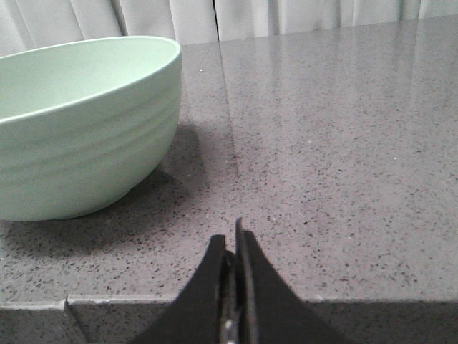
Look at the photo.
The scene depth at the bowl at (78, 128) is 18.2 cm.
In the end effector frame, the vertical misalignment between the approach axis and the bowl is 2.4 cm up.
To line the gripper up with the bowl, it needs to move 8.0 cm left.
